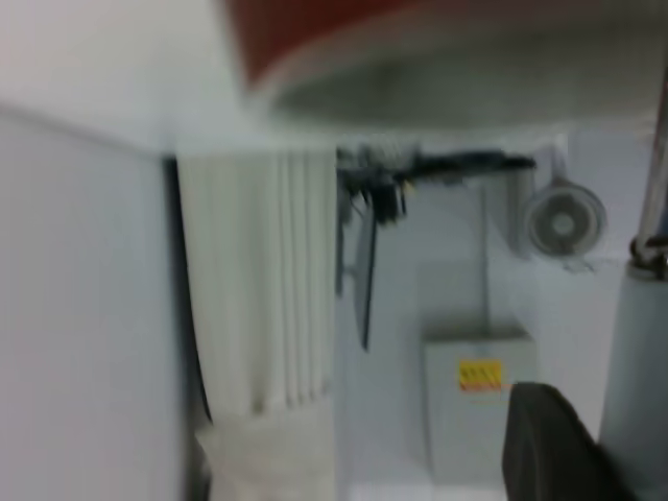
[INFO] pixel column 596, row 315 or pixel column 31, row 147 in front: pixel column 31, row 147
[INFO] pixel column 443, row 383 depth from viewpoint: 11 feet
[INFO] measured depth of pixel column 367, row 193: 7 feet
[INFO] pixel column 468, row 350 rearward offset from pixel column 143, row 255: 9 feet
[INFO] line length pixel column 31, row 147 to pixel column 443, row 383: 10 feet
